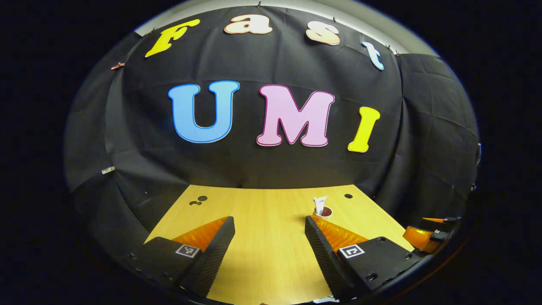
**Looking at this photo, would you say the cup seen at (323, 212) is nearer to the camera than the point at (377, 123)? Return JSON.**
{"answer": true}

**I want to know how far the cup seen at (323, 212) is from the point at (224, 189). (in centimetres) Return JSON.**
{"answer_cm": 55.9}

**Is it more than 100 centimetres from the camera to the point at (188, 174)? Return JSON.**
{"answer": false}

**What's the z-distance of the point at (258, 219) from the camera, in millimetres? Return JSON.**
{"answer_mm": 541}

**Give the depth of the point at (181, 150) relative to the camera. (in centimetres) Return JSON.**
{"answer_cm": 60.4}

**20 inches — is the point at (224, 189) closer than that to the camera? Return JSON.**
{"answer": false}

